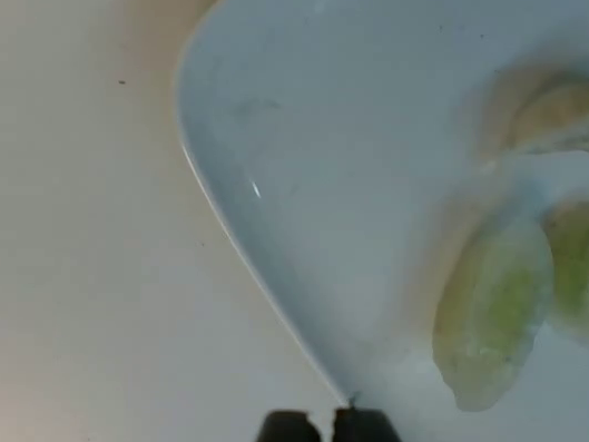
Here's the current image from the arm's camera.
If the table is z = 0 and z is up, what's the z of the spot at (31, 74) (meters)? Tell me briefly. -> The spot at (31, 74) is 0.000 metres above the table.
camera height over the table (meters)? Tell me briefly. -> The lens's height over the table is 0.320 metres.
